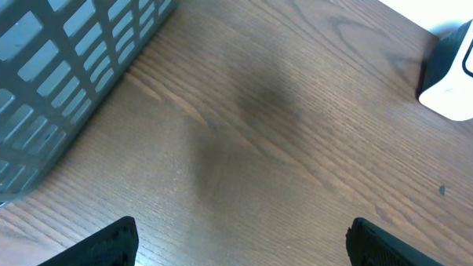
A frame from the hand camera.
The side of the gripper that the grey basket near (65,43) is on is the left.
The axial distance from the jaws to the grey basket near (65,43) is 9.6 cm.
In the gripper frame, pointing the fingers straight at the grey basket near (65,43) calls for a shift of 10.8 cm left and 5.8 cm up.
